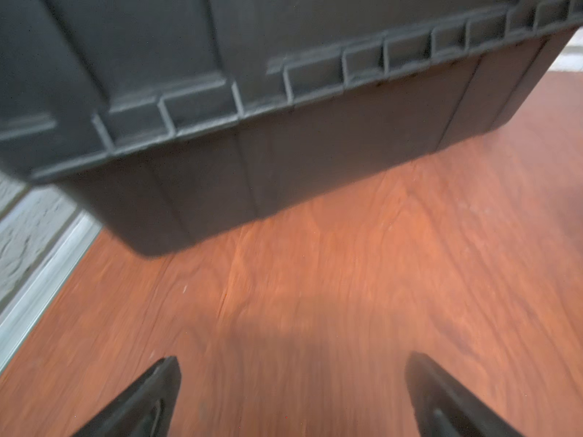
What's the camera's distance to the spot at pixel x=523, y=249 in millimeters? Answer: I'd estimate 183 millimetres.
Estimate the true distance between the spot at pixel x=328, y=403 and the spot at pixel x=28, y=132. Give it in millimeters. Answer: Estimated: 181 millimetres.
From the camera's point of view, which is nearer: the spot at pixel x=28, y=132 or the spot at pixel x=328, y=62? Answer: The nearer one is the spot at pixel x=28, y=132.
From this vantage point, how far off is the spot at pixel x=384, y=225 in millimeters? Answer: Close to 204 millimetres.
